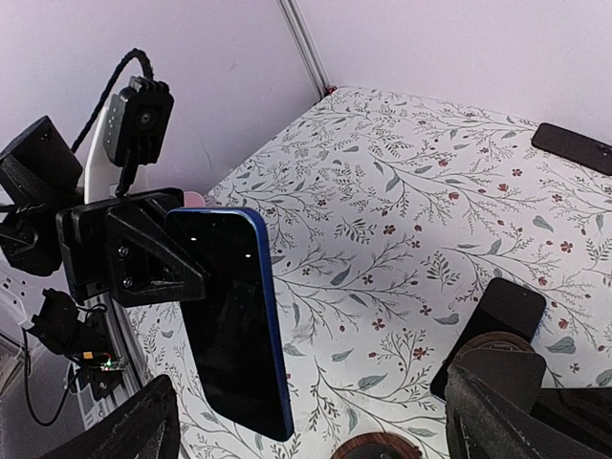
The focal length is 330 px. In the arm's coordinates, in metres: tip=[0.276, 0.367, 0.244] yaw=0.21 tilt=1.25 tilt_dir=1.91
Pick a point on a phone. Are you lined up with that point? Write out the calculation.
Phone: at (232, 324)
Spot straight below the gripper: (400, 446)
Offset right in the picture ~ -0.055 m
Offset up in the picture ~ 0.051 m
Picture right, in the arm's axes = (cos(yaw), sin(yaw)) = (cos(0.21), sin(0.21)) = (0.978, 0.208)
Picture up, in the arm's axes = (-sin(yaw), cos(yaw)) = (-0.208, 0.978)
Move = offset right * picture right + offset up * picture up = -0.055 * (0.978, 0.208) + 0.051 * (-0.208, 0.978) = (-0.064, 0.038) m
Goal = tip + move = (0.276, 0.367) + (-0.064, 0.038) = (0.212, 0.405) m
Distance to move = sqrt((-0.064)**2 + 0.038**2) = 0.074 m
Lined up (within 0.02 m)? 0.074 >= 0.02, so no
